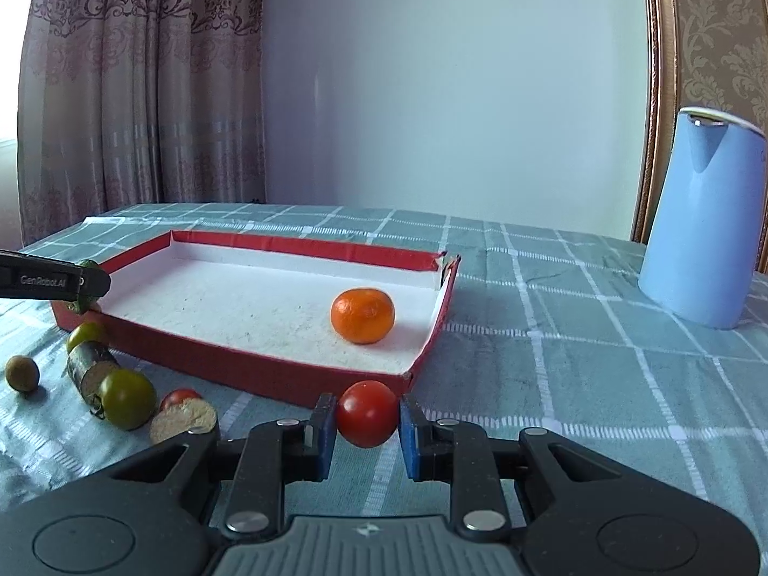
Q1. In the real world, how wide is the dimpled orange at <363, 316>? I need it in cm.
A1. 4.5 centimeters

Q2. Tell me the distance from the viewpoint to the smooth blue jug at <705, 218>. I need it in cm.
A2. 30.1 centimeters

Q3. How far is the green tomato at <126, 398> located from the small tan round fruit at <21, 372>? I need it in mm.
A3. 109 millimeters

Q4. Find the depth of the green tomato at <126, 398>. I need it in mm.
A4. 188 millimeters

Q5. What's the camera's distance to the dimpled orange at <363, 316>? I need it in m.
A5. 0.274 meters

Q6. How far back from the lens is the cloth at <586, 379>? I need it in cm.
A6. 24.6 centimeters

